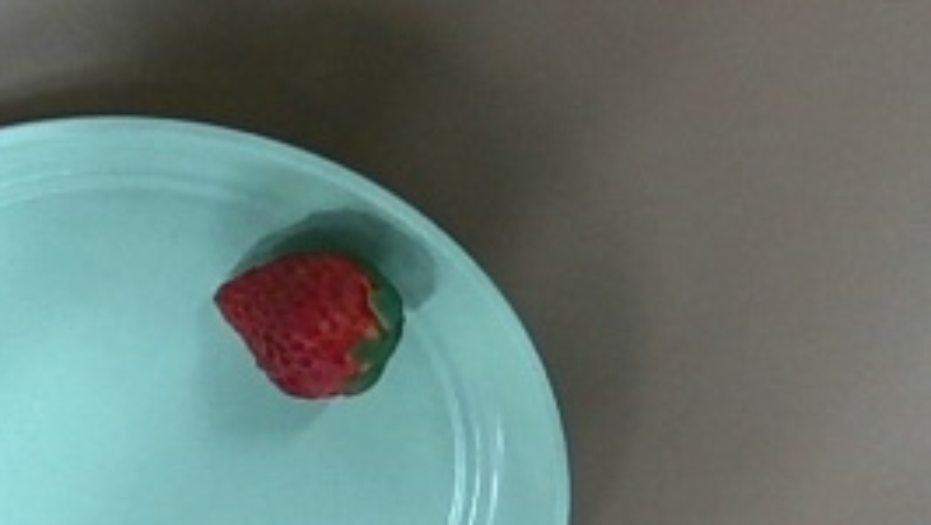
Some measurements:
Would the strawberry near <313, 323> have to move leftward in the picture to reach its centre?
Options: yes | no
no
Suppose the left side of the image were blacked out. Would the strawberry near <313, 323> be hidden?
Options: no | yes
yes
